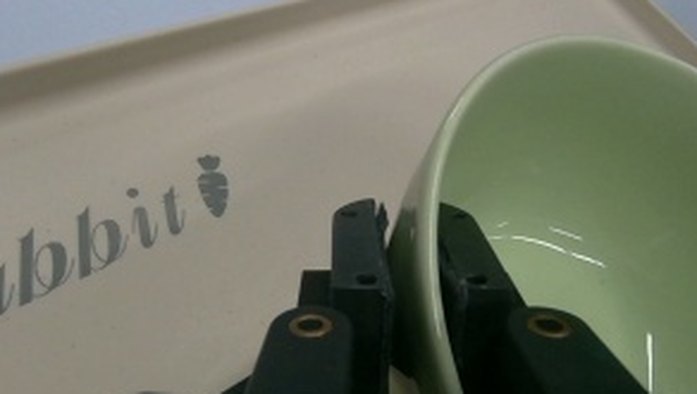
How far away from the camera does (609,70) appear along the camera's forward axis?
0.326 ft

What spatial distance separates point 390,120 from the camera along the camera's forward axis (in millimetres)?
179

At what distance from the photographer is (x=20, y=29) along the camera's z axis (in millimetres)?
151

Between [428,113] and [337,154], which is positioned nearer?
[337,154]

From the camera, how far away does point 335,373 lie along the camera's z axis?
60mm

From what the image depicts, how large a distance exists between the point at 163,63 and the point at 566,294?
13.5cm

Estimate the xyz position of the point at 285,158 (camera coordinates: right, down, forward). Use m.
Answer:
(-0.019, -0.011, 0.156)

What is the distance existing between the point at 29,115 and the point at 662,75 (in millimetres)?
148

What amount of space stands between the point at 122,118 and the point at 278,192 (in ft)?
0.16

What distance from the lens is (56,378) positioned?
107 millimetres

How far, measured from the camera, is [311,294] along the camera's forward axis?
0.08 meters

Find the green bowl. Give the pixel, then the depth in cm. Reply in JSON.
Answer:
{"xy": [650, 216], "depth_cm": 13.0}

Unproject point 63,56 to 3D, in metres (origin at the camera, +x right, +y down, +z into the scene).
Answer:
(-0.076, -0.037, 0.137)

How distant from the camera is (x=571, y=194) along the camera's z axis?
0.444ft

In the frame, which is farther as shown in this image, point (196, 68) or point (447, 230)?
point (196, 68)

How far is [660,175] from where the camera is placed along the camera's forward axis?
0.398 feet

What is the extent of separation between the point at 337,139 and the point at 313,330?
4.10 inches

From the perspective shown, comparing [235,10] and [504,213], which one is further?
[235,10]
